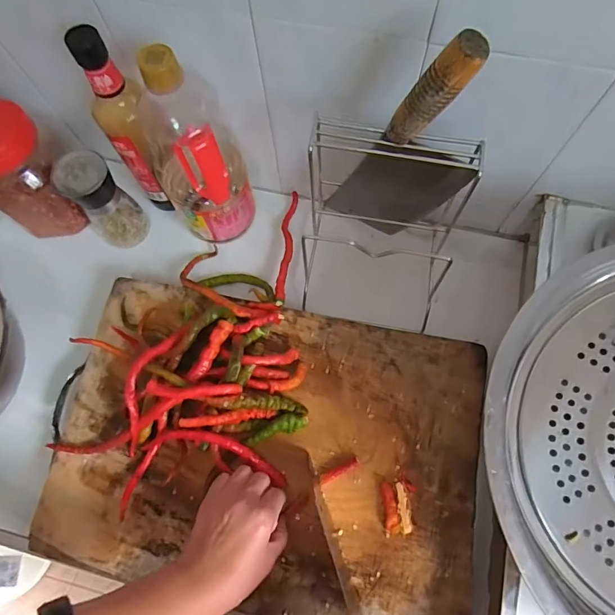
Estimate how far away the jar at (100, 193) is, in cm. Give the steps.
Endpoints: (62, 155), (142, 241)
Physical span ≈ 14.7 cm
Span in pixels = √((142 - 62)² + (241 - 155)²) = 117 px
Focal length ≈ 440 px
Distance = focal length · physical span / span in pixels = 440 · 14.7 / 117 = 55.3 cm
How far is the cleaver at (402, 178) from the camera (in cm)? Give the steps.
Endpoints: (478, 30), (339, 213)
Physical span ≈ 22.3 cm
Span in pixels = √((478 - 339)² + (213 - 30)²) = 230 px
Distance = focal length · physical span / span in pixels = 440 · 22.3 / 230 = 42.7 cm
